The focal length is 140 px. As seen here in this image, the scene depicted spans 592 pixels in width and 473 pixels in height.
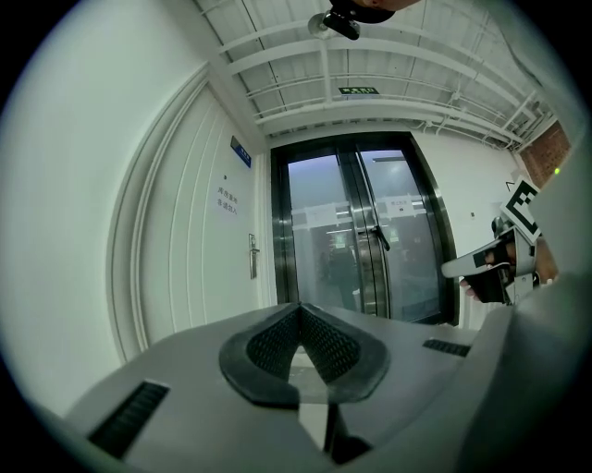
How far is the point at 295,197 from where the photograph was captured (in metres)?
1.566

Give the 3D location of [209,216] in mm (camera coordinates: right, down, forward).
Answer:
(-449, -101, 649)

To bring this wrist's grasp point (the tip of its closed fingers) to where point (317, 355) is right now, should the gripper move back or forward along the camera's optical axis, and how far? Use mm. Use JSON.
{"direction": "back", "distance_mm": 33}

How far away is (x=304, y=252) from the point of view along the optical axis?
1.431 meters

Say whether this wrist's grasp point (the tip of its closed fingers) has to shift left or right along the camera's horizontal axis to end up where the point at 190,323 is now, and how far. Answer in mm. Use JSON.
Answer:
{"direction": "left", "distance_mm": 442}

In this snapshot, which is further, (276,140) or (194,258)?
(276,140)

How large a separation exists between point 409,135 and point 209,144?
7.201ft

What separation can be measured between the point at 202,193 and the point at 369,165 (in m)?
1.672

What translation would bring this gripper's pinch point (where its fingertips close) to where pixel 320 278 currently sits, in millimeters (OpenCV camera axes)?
(230, 371, 1238)

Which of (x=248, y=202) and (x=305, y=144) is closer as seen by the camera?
(x=248, y=202)

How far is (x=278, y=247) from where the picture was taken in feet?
4.626

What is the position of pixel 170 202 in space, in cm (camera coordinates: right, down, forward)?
(-49.7, -13.2, 43.4)

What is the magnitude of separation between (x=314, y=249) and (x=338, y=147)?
4.311 feet

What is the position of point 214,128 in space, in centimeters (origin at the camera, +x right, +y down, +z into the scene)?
(-51.3, -67.0, 66.7)

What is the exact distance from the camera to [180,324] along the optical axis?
391mm

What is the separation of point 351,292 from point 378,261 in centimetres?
39.4

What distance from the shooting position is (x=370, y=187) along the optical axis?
1.364 meters

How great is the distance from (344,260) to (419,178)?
1349 millimetres

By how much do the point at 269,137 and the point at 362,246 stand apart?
177.5 cm

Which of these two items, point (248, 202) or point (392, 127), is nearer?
point (248, 202)

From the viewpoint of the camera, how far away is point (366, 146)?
1.476m

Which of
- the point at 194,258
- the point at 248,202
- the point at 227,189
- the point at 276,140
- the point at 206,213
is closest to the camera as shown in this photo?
the point at 194,258

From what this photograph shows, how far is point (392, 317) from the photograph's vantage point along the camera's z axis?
1.096m

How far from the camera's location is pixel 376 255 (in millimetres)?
1239

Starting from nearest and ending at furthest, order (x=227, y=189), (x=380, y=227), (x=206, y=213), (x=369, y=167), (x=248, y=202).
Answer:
(x=206, y=213), (x=227, y=189), (x=248, y=202), (x=380, y=227), (x=369, y=167)

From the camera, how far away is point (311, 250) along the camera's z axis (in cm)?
141.8

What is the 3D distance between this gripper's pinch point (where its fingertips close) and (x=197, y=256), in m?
0.633
